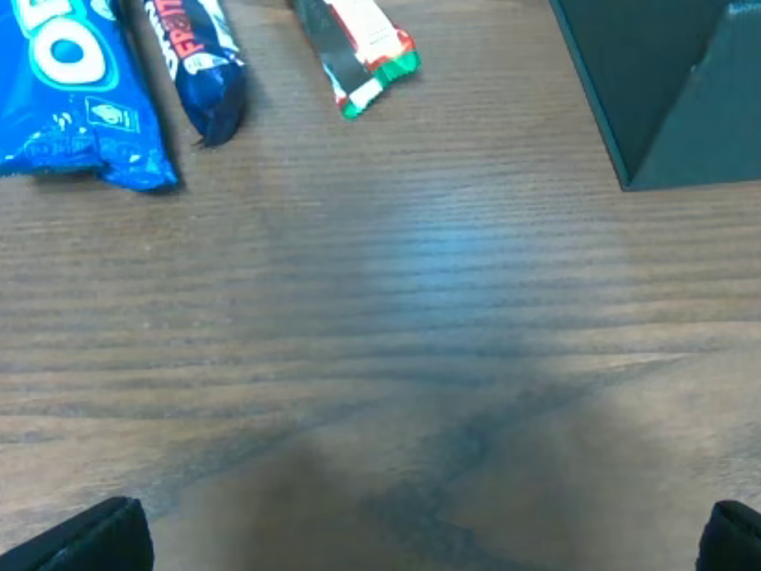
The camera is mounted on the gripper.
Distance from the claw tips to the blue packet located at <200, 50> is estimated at 0.191 m.
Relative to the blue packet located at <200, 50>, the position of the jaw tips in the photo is lower.
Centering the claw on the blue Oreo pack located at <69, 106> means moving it 0.115 m to the left and 0.049 m up.
